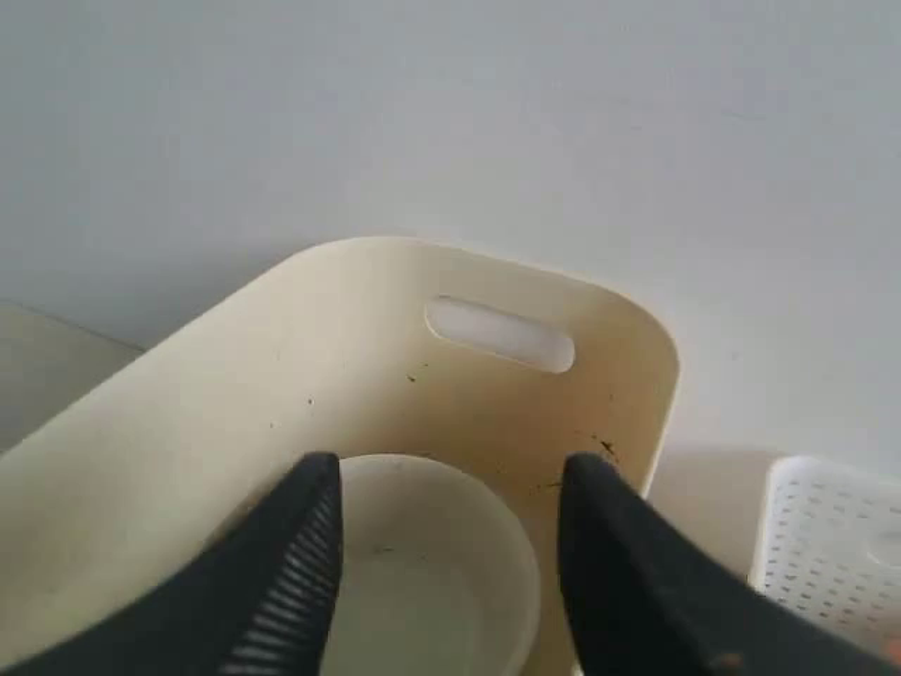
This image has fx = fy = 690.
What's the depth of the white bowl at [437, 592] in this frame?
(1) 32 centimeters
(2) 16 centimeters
1
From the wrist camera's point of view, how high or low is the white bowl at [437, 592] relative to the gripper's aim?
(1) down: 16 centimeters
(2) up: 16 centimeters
1
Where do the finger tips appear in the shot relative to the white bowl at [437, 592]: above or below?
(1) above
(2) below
1
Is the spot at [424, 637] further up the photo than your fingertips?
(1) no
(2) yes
1
